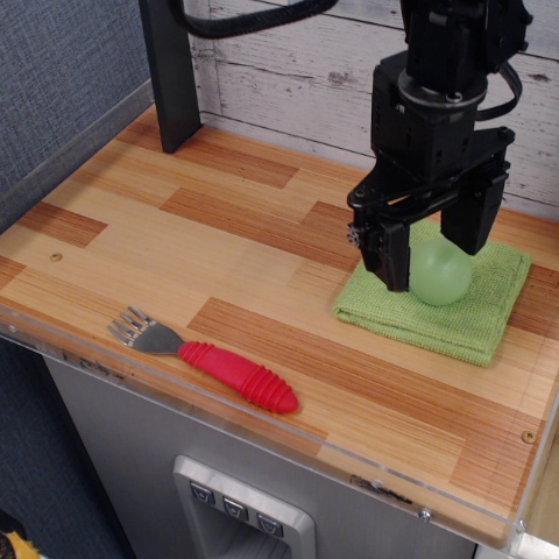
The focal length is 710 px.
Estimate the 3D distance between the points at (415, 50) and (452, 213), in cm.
11.5
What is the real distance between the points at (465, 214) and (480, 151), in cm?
4.3
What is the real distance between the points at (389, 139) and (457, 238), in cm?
8.4
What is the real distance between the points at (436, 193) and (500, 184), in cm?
3.6
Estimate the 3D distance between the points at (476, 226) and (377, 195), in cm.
7.9
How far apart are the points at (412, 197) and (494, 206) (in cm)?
4.9
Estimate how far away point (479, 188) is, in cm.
37.0
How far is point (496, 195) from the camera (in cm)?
37.2
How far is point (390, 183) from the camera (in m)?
0.339
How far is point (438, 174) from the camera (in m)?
0.338
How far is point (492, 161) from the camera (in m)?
0.369
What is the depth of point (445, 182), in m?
0.342
